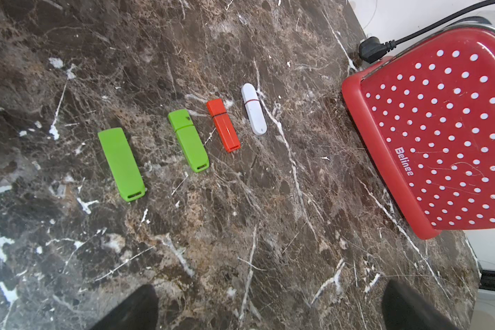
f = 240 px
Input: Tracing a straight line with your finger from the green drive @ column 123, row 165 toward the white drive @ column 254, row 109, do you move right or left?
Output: right
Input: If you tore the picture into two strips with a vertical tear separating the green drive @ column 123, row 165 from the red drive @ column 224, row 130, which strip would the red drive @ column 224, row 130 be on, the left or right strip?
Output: right
